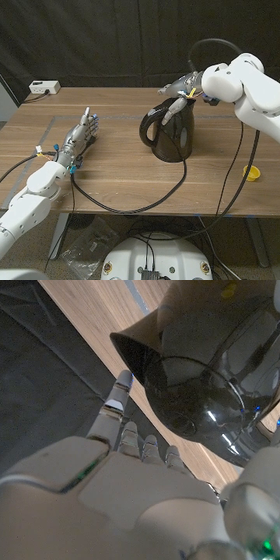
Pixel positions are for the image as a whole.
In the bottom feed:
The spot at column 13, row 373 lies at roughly 18.4in from the camera.
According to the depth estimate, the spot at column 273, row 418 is 12.6in from the camera.
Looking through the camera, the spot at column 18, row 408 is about 18.4in away.
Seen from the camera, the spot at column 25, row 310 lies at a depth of 19.2in.
